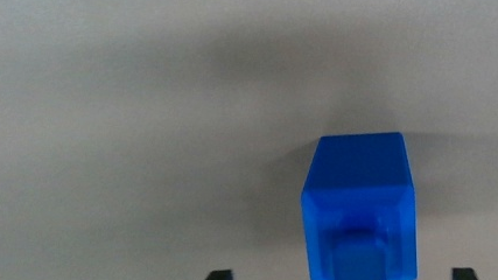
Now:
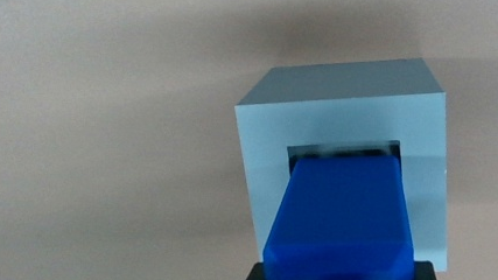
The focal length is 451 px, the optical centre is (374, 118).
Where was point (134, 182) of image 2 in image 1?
out of view
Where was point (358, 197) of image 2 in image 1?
moved
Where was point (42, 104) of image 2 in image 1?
[421, 37]
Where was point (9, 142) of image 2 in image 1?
[372, 86]
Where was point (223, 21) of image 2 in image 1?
out of view
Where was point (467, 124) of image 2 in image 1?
out of view
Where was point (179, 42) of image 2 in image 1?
out of view
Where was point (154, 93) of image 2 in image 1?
out of view
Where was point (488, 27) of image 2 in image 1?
out of view
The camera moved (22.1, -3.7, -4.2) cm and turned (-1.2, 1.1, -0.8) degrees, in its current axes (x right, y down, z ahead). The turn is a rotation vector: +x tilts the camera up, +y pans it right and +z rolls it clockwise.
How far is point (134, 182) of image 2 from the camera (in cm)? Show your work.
In image 1: out of view, so can't triangulate
Depth: about 28.8 cm
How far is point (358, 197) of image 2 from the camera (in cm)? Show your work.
In image 1: it moved, so can't triangulate
Depth: about 16.6 cm
